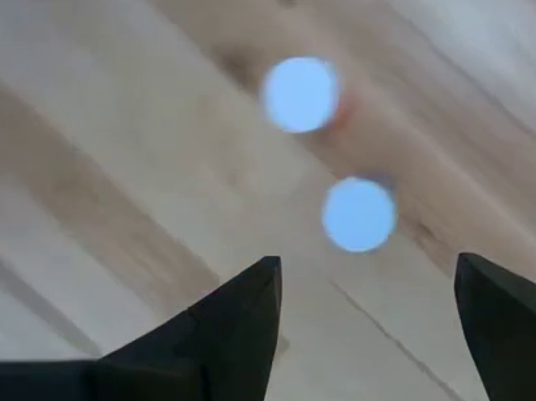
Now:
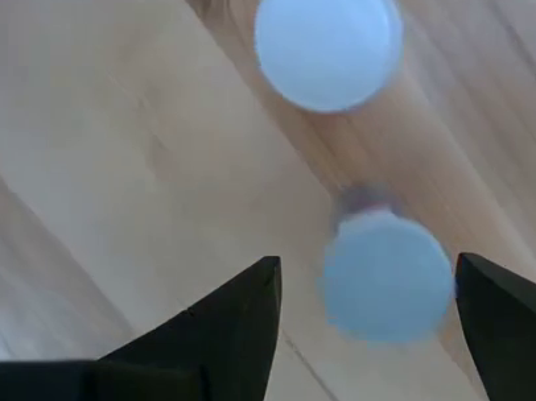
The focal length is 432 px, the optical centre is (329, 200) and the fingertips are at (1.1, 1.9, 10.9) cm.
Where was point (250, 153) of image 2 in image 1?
[289, 168]
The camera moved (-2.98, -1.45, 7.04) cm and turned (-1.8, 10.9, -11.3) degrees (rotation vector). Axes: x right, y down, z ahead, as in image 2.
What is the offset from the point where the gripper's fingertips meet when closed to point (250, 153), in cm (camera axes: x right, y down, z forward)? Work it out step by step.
In image 1: (289, 168)
Lens distortion: small
Corrected for the turn = (289, 168) rotated by (1.8, -10.9, 11.3) degrees = (213, 137)
Parallax in x = 213 - 250 = -37 px
Pixels from centre = 213 - 329 = -116 px
Depth = (focal length * move right - pixels from centre * move ahead) / parallax = (432 * (-2.98) - (-116) * 7.04) / (-37) = (-1287.36 - (-816.64)) / (-37) = -470.72 / (-37) = 12.7 cm
Right of the camera = (x - centre x) * depth / focal length = (250 - 329) * 12.7 / 432 = -2.3 cm
Down from the camera = (y - centre y) * depth / focal length = (153 - 200) * 12.7 / 432 = -1.4 cm
From the fingertips = (right, down, depth) - fingertips = (-2.3, -1.4, 12.7) - (1.1, 1.9, 10.9) = (-3.4, -3.3, 1.8) cm
If I closed now, would that point be between the fingertips? no
